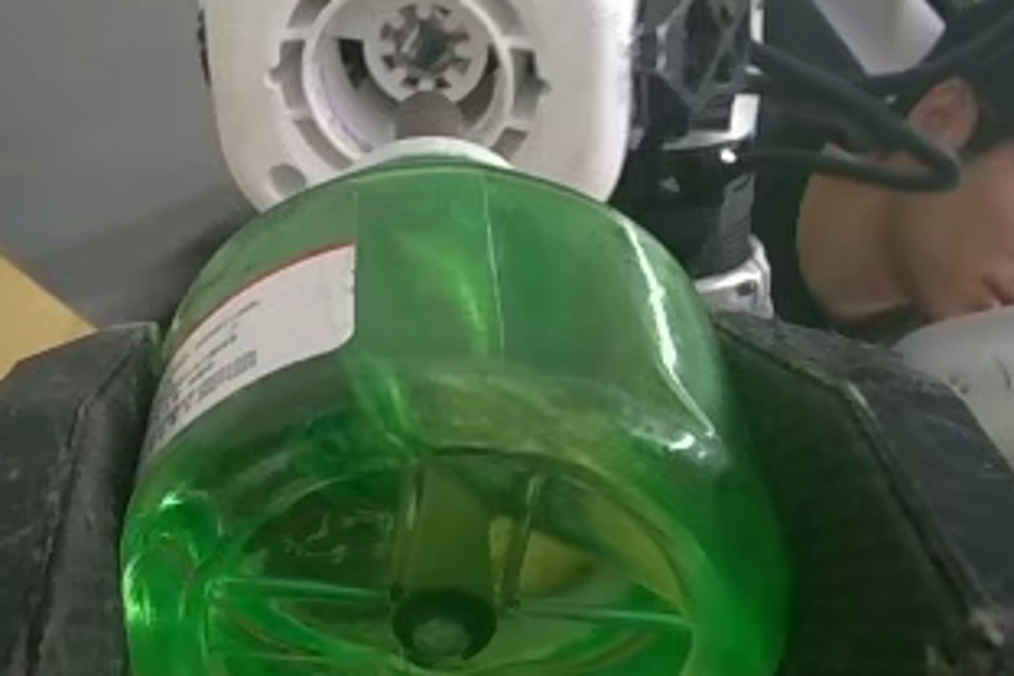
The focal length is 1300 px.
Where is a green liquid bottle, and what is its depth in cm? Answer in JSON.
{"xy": [456, 570], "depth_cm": 8.0}
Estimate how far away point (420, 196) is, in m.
0.092
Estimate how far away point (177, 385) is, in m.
0.086
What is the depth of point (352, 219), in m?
0.091
